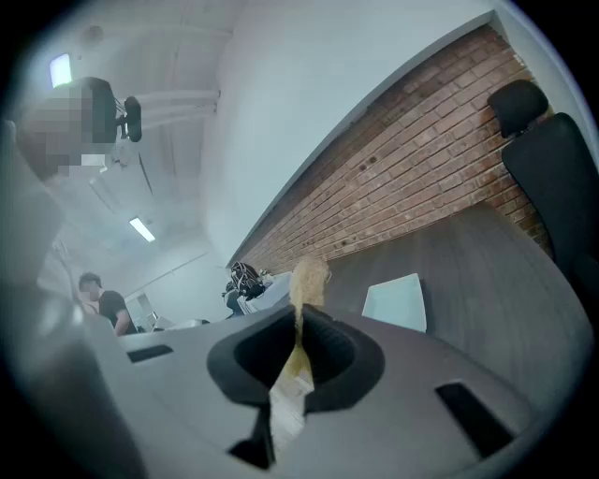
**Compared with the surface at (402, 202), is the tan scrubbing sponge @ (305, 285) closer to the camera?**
yes

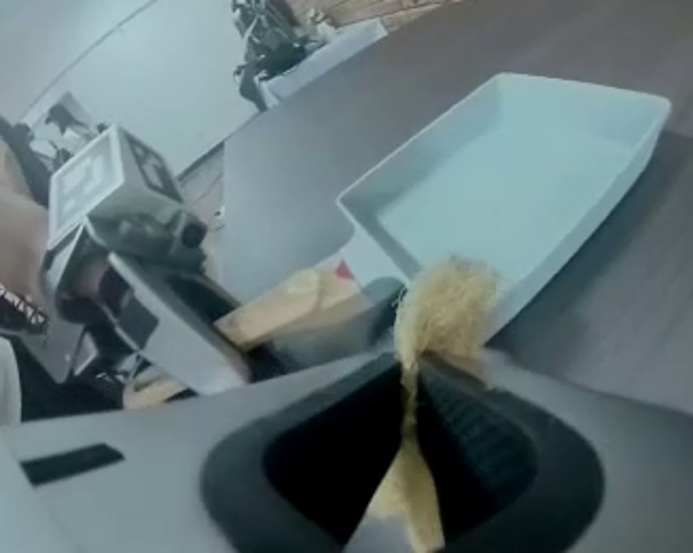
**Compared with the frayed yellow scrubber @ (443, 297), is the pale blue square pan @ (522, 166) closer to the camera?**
no

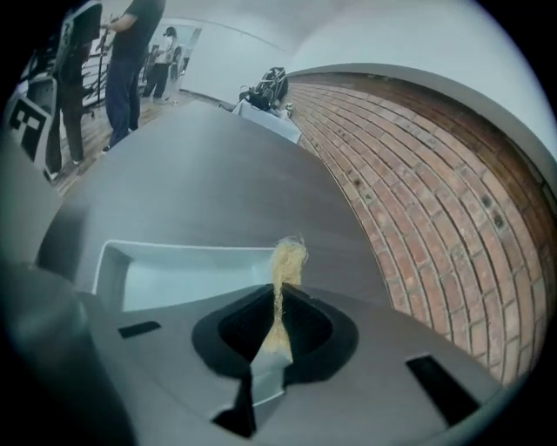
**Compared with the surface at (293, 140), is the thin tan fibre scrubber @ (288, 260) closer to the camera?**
yes

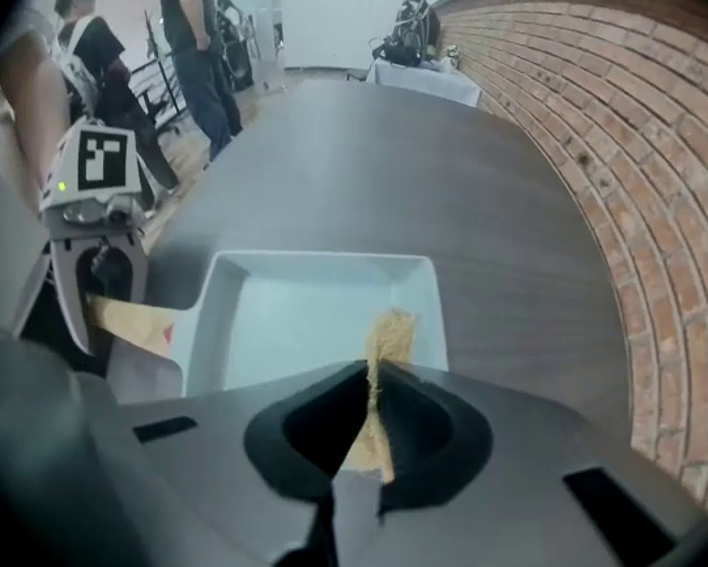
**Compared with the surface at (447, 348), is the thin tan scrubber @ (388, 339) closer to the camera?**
yes

